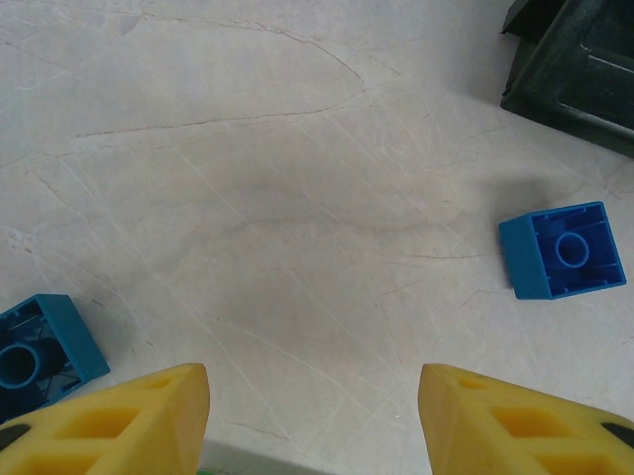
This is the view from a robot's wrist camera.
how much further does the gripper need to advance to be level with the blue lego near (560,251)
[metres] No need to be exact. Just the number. 0.06
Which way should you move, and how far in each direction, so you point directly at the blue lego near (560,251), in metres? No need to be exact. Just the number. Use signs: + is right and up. [0.10, 0.00]
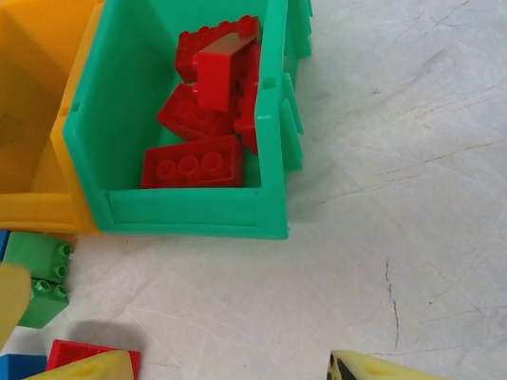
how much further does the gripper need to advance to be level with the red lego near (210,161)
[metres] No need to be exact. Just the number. 0.16
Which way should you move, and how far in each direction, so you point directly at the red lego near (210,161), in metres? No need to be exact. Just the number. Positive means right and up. [-0.01, 0.01]
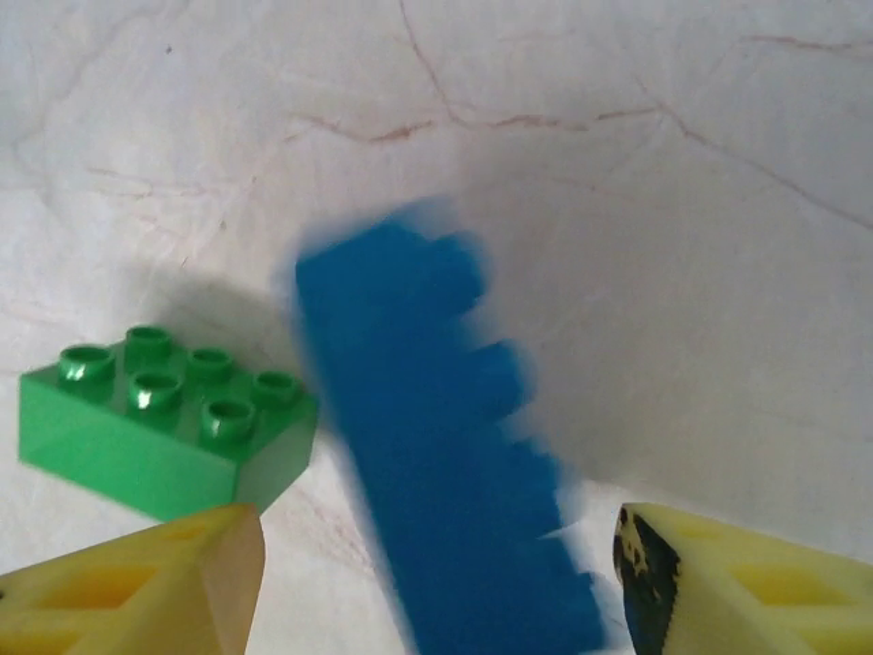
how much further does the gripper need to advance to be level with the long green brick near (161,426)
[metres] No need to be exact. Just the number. 0.01
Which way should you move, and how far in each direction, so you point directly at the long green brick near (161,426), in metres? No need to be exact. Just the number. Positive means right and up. [-0.05, 0.01]
